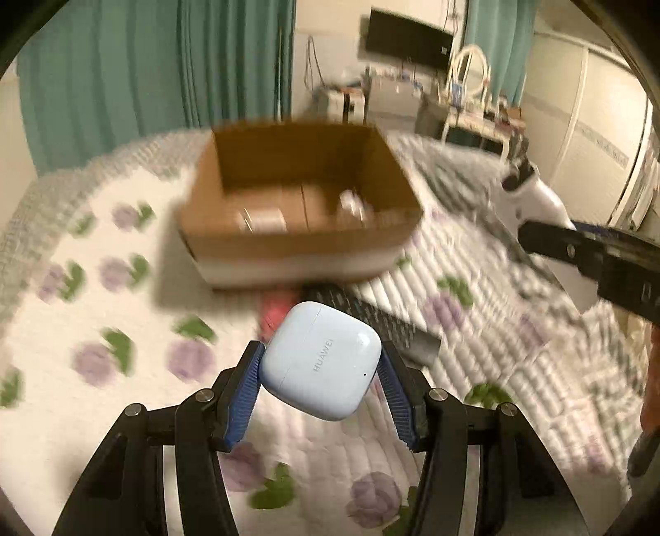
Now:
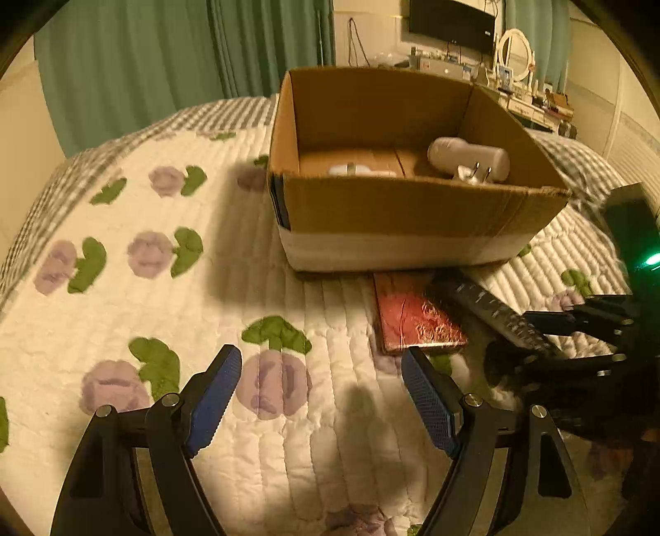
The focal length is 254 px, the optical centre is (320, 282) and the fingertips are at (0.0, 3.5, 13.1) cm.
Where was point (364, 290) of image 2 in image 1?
[256, 301]
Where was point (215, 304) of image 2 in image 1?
[157, 308]
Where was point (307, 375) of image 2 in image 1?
[211, 356]
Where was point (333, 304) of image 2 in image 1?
[234, 310]
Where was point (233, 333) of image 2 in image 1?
[167, 327]
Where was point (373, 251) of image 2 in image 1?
[265, 274]
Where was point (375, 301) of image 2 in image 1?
[262, 308]
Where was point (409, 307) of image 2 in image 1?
[284, 312]
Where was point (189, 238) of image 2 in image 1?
[138, 261]
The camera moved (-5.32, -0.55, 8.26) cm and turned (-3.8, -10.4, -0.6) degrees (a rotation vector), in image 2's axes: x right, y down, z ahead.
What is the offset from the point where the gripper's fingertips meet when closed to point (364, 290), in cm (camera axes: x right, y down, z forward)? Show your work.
Match in image 1: (256, 301)
Lens distortion: small
With the camera's turn undone = (256, 301) rotated by (3.8, 10.4, 0.6) degrees = (303, 283)
Parallax in x = 303 − 364 = -61 px
Pixels from centre = 303 − 320 = -17 px
Depth = (focal length × move right − pixels from centre × move ahead) / parallax = (254 × (-5.32) − (-17) × 8.26) / (-61) = (-1351.28 − (-140.42)) / (-61) = -1210.86 / (-61) = 19.9 cm
Right of the camera = (x − centre x) × depth / focal length = (364 − 320) × 19.9 / 254 = 3.4 cm
Down from the camera = (y − centre y) × depth / focal length = (290 − 282) × 19.9 / 254 = 0.6 cm
Offset = (right, down, depth) − fingertips = (3.4, 0.6, 19.9) − (0.0, 3.5, 13.1) = (3.4, -2.9, 6.8) cm
Would closing now pinch that exact spot? no
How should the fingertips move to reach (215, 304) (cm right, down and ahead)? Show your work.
Match in image 1: (157, 308)
Lens distortion: too large to triangulate
Depth ≈ 17.3 cm
Right of the camera ≈ -7.6 cm
Down from the camera ≈ 1.6 cm
Offset = (right, down, depth) − fingertips = (-7.6, 1.6, 17.3) − (0.0, 3.5, 13.1) = (-7.6, -1.9, 4.2) cm
Would closing now pinch that exact spot? no
